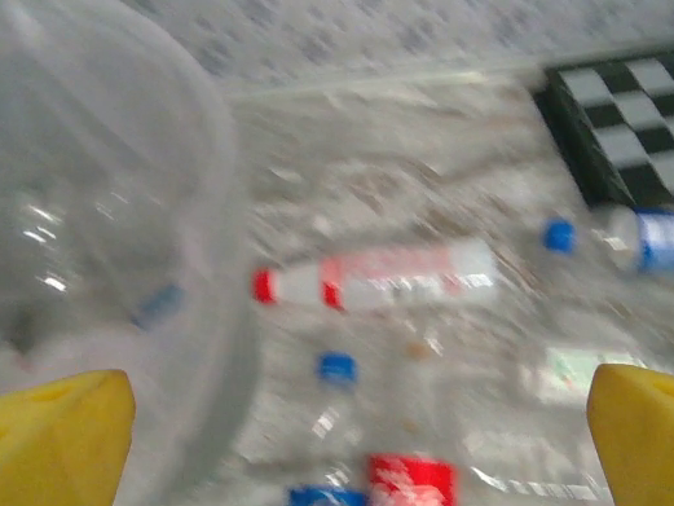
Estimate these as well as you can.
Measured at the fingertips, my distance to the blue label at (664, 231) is 44.4 centimeters.
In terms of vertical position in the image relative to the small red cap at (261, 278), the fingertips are further down.
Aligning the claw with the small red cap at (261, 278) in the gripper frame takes 8.2 centimeters to the left and 17.7 centimeters down.
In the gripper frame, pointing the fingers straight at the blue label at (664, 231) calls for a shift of 27.0 centimeters to the right and 13.9 centimeters down.
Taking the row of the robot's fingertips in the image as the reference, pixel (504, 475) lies below it.
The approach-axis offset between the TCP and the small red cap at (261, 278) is 30.2 centimeters.
